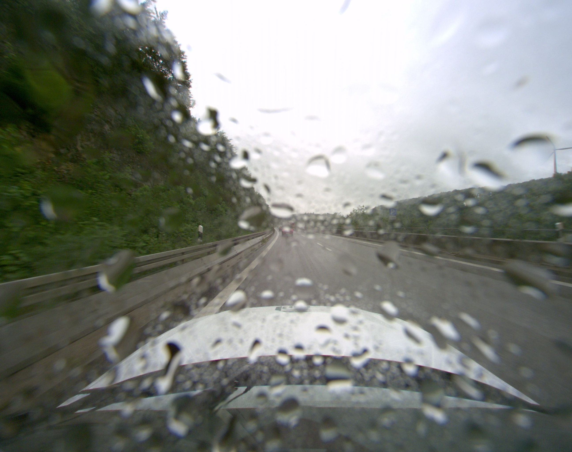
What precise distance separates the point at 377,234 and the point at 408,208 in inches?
124

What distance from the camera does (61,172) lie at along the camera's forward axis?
846 centimetres

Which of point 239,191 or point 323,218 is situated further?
point 323,218

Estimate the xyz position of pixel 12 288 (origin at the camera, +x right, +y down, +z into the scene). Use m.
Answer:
(-4.87, 1.10, 3.75)

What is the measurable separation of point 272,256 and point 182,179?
475 inches

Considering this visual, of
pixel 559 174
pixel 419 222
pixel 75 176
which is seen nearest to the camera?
pixel 75 176

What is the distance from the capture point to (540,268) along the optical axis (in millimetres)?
6486

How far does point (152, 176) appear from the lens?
13790 mm

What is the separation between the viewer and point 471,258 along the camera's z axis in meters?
8.79

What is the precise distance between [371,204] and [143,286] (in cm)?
1743

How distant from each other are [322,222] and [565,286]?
60642 mm

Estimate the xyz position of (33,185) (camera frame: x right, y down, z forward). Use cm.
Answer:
(-706, -107, 589)

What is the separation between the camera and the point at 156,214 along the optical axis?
9.39 metres

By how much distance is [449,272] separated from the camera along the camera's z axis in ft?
21.7

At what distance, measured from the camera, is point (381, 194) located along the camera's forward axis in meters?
17.2

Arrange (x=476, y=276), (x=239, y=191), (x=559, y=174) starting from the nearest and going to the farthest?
1. (x=476, y=276)
2. (x=559, y=174)
3. (x=239, y=191)

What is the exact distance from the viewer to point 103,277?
355 centimetres

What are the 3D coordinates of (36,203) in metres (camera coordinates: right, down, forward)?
(-5.75, -0.47, 4.84)

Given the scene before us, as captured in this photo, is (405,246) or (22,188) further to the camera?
(405,246)

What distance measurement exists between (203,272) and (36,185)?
4993 mm

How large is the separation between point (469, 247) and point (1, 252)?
14.6m

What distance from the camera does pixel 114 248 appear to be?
388cm
